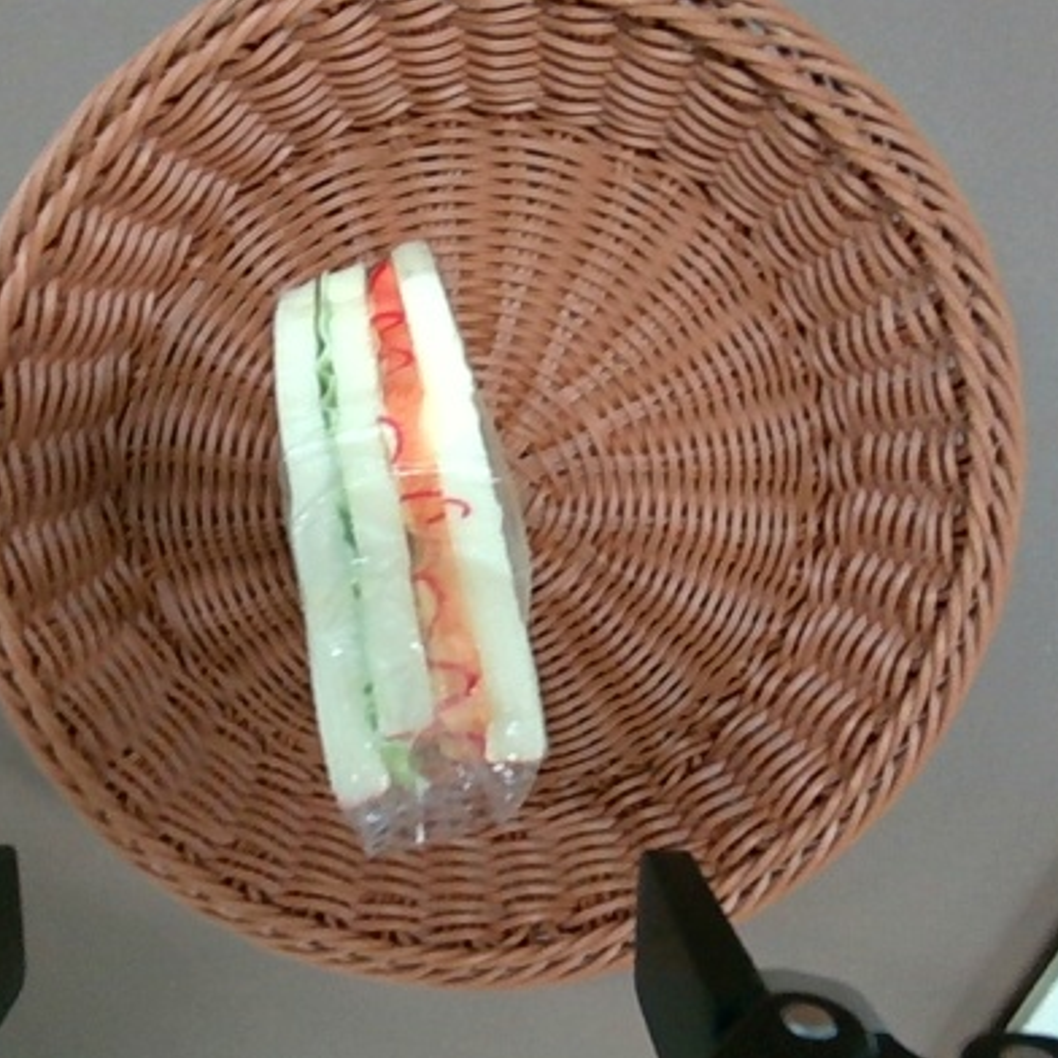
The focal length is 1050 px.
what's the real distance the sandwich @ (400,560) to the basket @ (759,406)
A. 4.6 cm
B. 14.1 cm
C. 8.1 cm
B
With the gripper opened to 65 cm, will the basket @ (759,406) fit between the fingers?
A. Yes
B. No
A
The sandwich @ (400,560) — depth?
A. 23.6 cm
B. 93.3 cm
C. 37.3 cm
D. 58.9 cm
A
